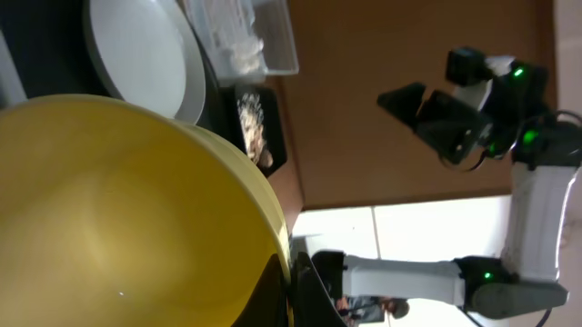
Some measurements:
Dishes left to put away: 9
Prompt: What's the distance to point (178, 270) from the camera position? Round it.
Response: about 15 cm

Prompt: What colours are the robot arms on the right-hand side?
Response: white and black

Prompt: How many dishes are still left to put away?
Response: 9 dishes

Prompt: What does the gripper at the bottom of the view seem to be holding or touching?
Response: the edge of a large, smooth dish

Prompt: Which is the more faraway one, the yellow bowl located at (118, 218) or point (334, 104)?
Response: point (334, 104)

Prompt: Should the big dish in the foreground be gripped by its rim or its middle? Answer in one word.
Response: rim

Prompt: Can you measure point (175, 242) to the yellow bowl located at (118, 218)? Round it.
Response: about 3 cm

